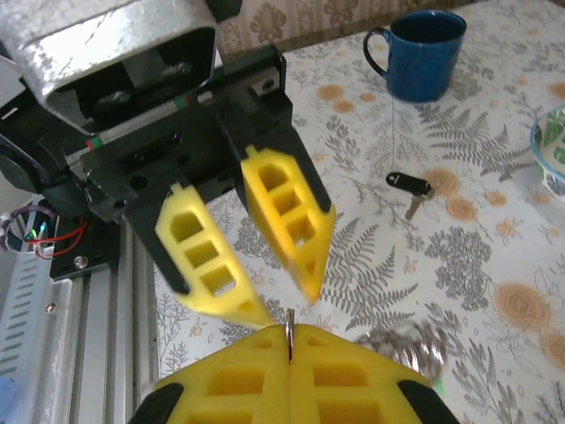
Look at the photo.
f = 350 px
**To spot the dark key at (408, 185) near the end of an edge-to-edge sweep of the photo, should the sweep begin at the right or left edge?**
left

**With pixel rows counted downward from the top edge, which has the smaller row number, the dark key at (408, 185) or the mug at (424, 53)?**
the mug

